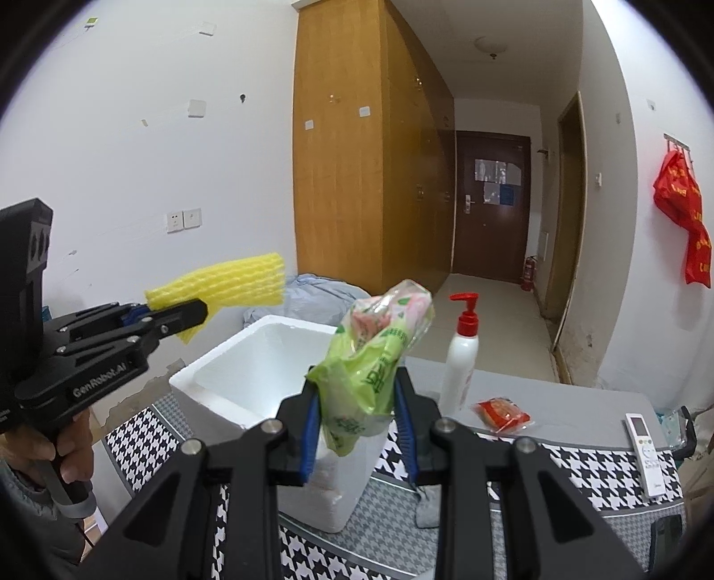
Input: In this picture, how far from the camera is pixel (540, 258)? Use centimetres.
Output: 277.2 cm
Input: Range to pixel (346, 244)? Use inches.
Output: 59.6 in
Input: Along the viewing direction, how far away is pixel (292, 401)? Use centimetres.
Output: 9.2 cm
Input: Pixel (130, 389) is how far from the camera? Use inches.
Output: 32.6 in
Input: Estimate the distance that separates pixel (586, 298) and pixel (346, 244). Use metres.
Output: 1.544 m
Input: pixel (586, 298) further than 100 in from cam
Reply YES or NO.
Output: NO
